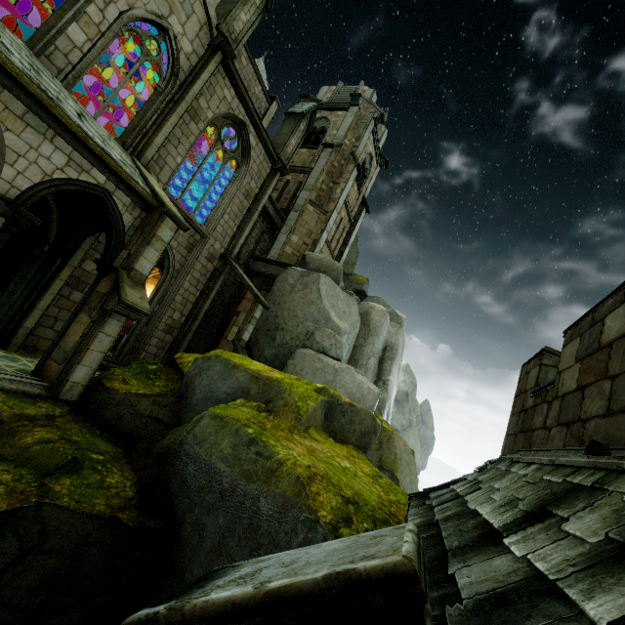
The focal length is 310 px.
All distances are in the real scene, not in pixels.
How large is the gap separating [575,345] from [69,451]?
8.57 m

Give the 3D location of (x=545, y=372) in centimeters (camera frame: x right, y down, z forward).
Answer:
(402, 104, 539)

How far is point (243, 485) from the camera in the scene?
15.8 feet

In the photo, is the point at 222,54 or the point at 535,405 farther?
the point at 222,54

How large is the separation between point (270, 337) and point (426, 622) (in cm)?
1440

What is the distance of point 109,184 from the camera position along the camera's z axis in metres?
7.95

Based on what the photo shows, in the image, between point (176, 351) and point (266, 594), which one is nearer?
point (266, 594)

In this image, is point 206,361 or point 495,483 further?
point 206,361

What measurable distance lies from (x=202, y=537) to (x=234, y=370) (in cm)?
378

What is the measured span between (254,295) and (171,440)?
26.5 feet

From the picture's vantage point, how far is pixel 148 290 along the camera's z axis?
17234 mm

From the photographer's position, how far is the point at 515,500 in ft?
9.24

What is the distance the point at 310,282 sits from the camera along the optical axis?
1611 centimetres

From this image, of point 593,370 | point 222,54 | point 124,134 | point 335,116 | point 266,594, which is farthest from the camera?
point 335,116

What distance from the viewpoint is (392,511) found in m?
5.12

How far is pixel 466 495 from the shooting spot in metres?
4.09

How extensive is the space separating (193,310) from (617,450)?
15.0 metres

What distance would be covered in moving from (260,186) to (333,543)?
1755 cm

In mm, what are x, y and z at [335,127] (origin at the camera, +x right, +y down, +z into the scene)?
(1636, -13195, 22281)

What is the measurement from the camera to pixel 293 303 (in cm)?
1577

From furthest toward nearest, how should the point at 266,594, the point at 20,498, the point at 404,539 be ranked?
1. the point at 20,498
2. the point at 404,539
3. the point at 266,594

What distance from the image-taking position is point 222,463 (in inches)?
208

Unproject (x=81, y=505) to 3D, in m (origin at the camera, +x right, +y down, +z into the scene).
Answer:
(-3.66, 3.06, 4.96)
